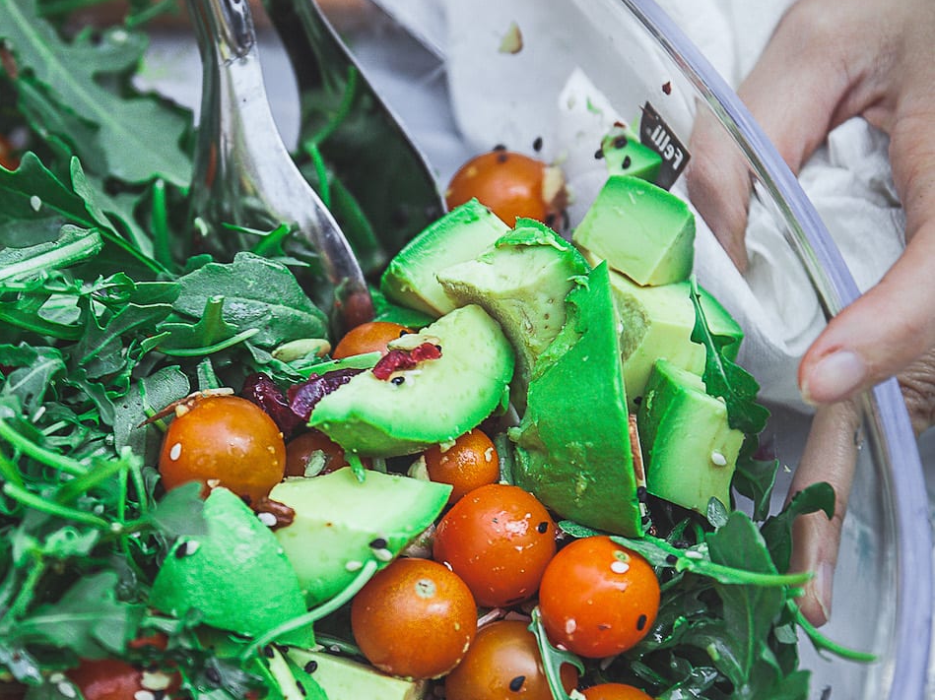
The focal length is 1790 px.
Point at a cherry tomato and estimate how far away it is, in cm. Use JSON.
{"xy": [415, 618], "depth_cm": 35.0}
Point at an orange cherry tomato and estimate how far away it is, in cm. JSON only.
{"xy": [504, 673], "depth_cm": 35.8}
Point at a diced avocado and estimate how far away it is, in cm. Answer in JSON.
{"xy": [581, 420], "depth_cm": 35.7}
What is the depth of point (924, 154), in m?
0.404
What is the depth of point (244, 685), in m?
0.343
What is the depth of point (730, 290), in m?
0.403
